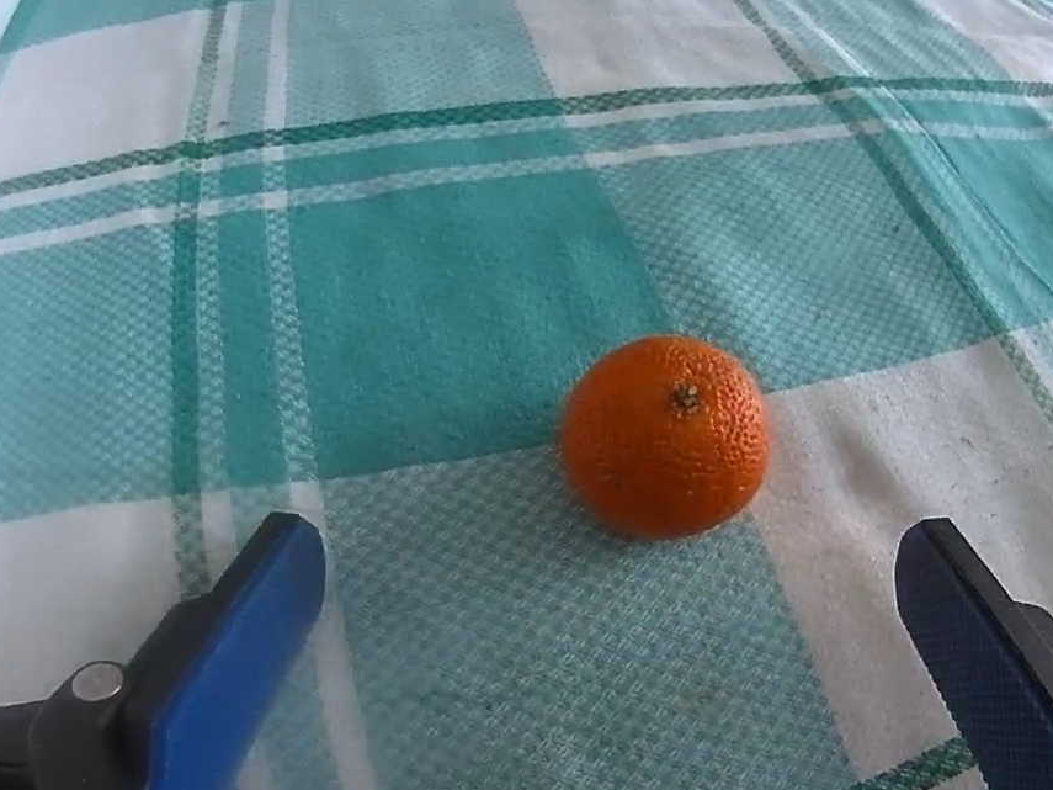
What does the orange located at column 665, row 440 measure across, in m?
Approx. 0.033 meters

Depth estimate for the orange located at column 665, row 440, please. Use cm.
Approx. 11.3 centimeters

